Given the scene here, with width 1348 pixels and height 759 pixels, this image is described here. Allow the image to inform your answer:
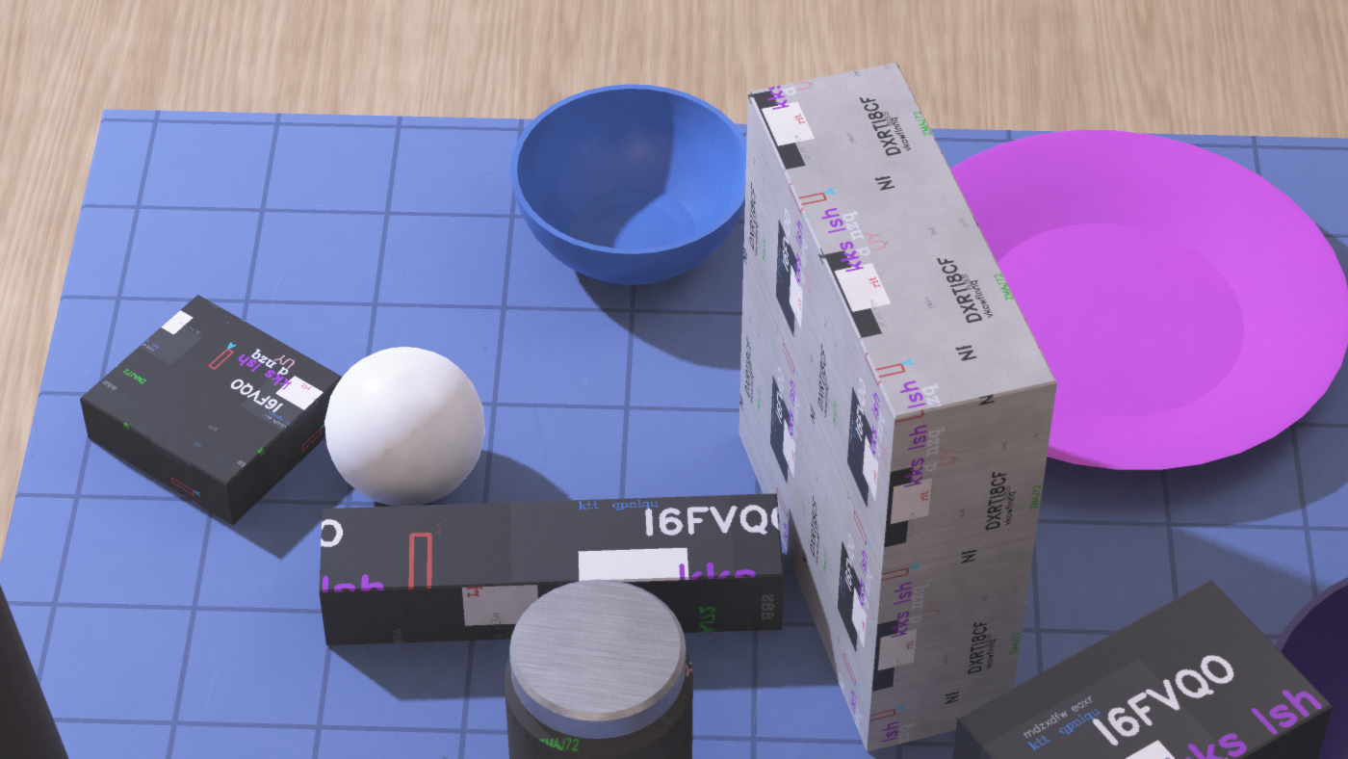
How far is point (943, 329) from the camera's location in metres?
1.091

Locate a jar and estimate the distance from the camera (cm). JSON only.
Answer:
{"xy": [599, 676], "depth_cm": 111.4}

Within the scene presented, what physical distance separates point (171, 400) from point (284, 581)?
0.096 m

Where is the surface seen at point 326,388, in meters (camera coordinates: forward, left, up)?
(1.306, 0.148, -0.004)

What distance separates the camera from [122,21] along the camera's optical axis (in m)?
2.710

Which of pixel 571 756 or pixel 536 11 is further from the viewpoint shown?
pixel 536 11

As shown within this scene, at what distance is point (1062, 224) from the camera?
1.404 meters

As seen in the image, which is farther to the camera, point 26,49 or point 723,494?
point 26,49

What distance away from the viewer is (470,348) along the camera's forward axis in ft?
4.456

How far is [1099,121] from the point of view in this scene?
262.7 centimetres

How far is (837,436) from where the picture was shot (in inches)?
45.32

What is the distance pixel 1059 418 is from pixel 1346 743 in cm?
19.6

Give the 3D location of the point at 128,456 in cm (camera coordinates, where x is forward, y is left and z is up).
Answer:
(130.9, 23.3, -3.3)

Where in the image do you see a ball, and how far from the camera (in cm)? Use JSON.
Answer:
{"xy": [404, 427], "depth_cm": 125.0}

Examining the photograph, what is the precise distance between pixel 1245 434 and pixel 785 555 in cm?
20.3

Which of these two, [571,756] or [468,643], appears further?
[468,643]

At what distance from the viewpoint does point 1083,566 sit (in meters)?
1.277

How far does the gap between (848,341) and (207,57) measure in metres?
1.666

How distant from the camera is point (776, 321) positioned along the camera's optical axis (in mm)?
1209
